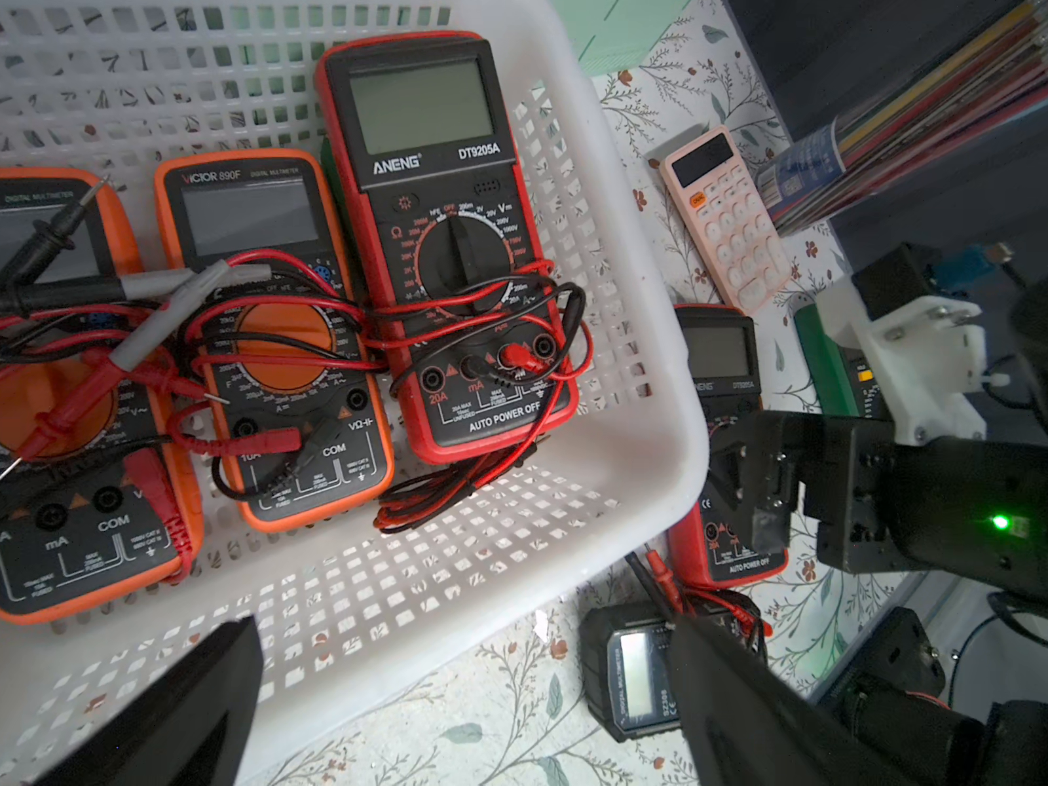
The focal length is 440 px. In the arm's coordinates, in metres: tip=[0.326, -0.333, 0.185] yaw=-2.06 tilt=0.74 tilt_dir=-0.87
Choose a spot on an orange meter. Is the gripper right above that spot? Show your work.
Orange meter: pixel (35, 380)
Spot straight below the gripper: (378, 562)
Error right in the picture ≈ -0.137 m
Error up in the picture ≈ 0.071 m
Picture right, in the arm's axes = (cos(yaw), sin(yaw)) = (cos(-2.06), sin(-2.06)) = (-0.470, -0.883)
Picture up, in the arm's axes = (-sin(yaw), cos(yaw)) = (0.883, -0.470)
Move = error right × picture right + error up × picture up = -0.137 × (-0.470, -0.883) + 0.071 × (0.883, -0.470) = (0.127, 0.088) m
New position = tip + move = (0.326, -0.333) + (0.127, 0.088) = (0.453, -0.245) m
Length of the move = √(0.127² + 0.088²) = 0.155 m
Lined up (within 0.02 m)? 0.155 ≥ 0.02, so no
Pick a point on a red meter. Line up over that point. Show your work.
Red meter: pixel (445, 238)
Spot straight below the gripper: (378, 562)
Error right in the picture ≈ 0.022 m
Error up in the picture ≈ 0.140 m
Picture right, in the arm's axes = (cos(yaw), sin(yaw)) = (cos(-2.06), sin(-2.06)) = (-0.470, -0.883)
Picture up, in the arm's axes = (-sin(yaw), cos(yaw)) = (0.883, -0.470)
Move = error right × picture right + error up × picture up = 0.022 × (-0.470, -0.883) + 0.140 × (0.883, -0.470) = (0.113, -0.085) m
New position = tip + move = (0.326, -0.333) + (0.113, -0.085) = (0.439, -0.418) m
Length of the move = √(0.113² + (-0.085)²) = 0.141 m
Lined up already (within 0.02 m)? 0.141 ≥ 0.02, so no
